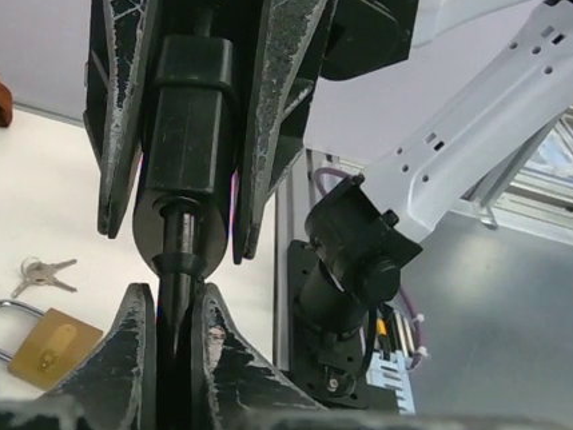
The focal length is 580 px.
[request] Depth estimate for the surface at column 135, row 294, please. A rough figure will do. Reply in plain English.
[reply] Depth: 13 centimetres.
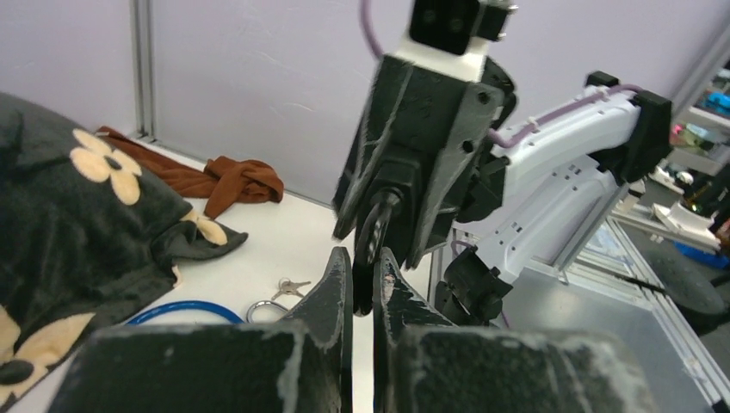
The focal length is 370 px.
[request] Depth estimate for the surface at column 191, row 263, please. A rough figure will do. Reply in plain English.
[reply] Depth: 57 centimetres.
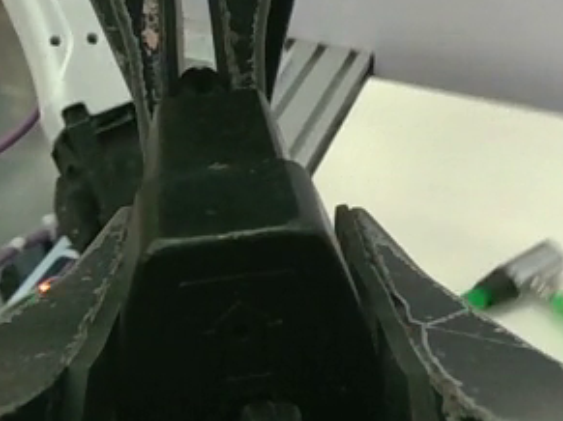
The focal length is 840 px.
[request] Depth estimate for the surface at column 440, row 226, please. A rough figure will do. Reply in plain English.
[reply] Depth: 56 centimetres.
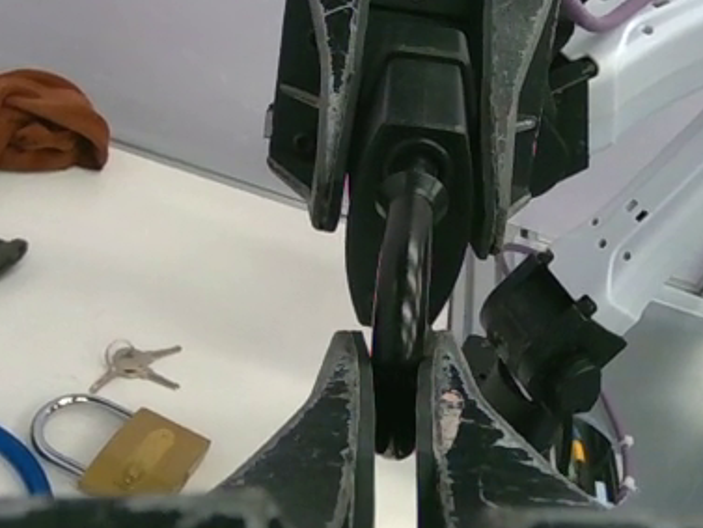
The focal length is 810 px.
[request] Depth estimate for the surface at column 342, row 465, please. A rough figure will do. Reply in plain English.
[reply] Depth: 9 centimetres.
